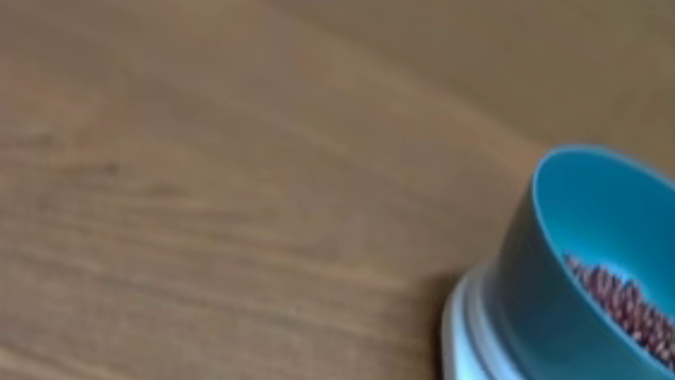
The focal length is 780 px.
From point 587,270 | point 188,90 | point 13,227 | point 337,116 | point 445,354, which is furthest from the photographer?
point 337,116

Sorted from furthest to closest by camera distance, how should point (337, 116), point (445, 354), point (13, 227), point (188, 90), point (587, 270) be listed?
point (337, 116) → point (188, 90) → point (587, 270) → point (445, 354) → point (13, 227)

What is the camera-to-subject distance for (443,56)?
61.7 centimetres

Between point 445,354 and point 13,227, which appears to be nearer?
point 13,227

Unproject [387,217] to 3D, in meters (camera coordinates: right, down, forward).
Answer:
(0.031, 0.017, 0.459)

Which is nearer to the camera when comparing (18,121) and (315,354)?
(315,354)

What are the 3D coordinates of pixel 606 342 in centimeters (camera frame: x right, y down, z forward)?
(10.4, 5.9, 28.9)

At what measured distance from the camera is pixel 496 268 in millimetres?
366

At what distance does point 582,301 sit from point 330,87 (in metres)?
0.291

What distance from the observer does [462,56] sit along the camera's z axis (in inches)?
24.23

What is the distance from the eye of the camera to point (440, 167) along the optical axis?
531mm

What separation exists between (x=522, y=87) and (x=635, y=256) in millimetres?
234

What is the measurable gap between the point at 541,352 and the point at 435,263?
0.134m

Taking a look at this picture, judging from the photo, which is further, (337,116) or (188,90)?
(337,116)

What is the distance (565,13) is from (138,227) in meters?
0.373

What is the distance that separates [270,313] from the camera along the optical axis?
36.0cm

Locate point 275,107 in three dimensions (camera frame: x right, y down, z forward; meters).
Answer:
(-0.036, -0.050, 0.496)

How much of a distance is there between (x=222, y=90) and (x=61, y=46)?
0.088 metres

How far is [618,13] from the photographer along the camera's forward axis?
0.581m

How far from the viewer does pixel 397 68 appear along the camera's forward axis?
2.014 ft

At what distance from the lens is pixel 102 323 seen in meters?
0.318

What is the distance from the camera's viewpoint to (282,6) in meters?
0.602

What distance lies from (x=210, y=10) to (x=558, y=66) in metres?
0.265
